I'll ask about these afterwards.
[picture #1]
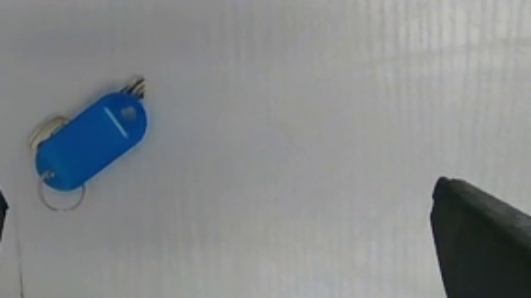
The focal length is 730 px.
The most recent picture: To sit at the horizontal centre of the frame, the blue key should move right.
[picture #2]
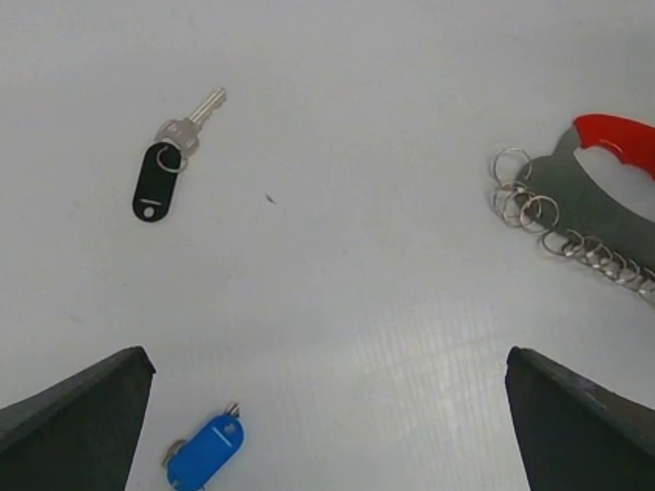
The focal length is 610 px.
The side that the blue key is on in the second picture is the left.
